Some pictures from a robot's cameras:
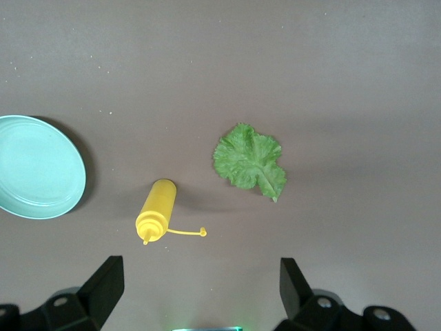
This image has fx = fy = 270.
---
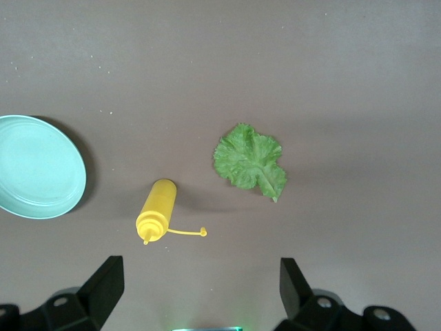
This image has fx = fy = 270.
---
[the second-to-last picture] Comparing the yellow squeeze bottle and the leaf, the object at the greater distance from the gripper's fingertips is the leaf.
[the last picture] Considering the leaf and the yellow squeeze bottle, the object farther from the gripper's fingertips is the leaf.
